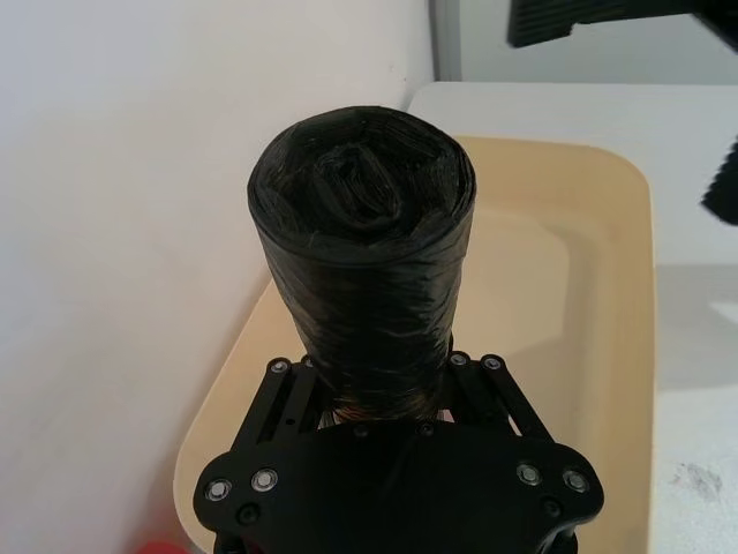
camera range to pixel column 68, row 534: 23 cm
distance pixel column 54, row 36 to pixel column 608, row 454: 37 cm
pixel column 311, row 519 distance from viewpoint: 10 cm
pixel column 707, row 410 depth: 31 cm
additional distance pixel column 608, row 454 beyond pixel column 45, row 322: 7 cm
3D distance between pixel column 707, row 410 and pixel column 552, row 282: 14 cm
